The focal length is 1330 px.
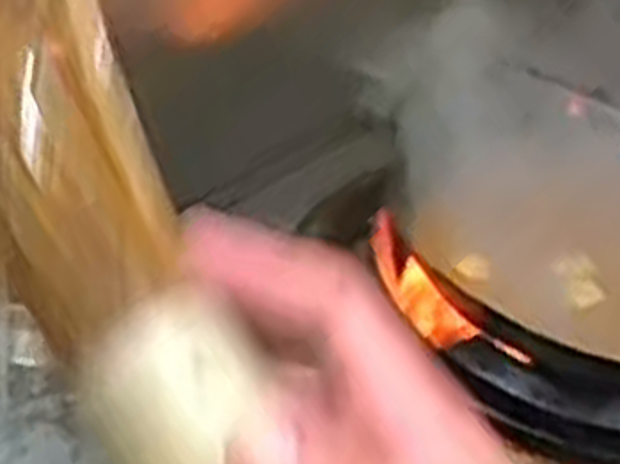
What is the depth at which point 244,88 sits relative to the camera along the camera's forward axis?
138.8 cm

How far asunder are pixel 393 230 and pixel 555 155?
0.177 metres

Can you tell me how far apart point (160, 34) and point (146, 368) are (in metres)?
1.103

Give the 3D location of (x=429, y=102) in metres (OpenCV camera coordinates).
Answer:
(0.104, -0.114, 1.196)

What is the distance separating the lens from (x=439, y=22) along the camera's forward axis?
116.4cm

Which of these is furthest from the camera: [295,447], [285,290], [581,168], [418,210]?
[418,210]

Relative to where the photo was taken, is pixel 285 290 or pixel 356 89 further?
pixel 356 89

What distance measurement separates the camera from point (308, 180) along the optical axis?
1.359 m

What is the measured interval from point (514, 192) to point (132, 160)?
2.676 ft

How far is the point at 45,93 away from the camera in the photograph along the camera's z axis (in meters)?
0.387

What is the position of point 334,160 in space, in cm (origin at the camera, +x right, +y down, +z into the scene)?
(2.4, -7.0, 132.3)

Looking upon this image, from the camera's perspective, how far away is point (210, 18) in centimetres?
139.6

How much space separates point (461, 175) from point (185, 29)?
37.7 cm

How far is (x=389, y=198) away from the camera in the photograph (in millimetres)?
1276

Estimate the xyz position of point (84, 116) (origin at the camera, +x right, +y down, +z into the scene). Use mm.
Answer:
(-66, -34, 388)

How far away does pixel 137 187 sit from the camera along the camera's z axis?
0.394 metres

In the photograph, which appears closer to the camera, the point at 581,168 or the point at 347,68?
the point at 581,168

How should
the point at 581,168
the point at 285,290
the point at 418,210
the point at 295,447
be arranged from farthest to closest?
the point at 418,210 > the point at 581,168 > the point at 285,290 > the point at 295,447

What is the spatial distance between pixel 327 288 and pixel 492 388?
783 mm

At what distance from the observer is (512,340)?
1135 millimetres

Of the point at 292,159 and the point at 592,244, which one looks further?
the point at 292,159

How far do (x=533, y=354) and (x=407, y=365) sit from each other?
76.9 centimetres

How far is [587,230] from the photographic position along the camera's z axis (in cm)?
117.7
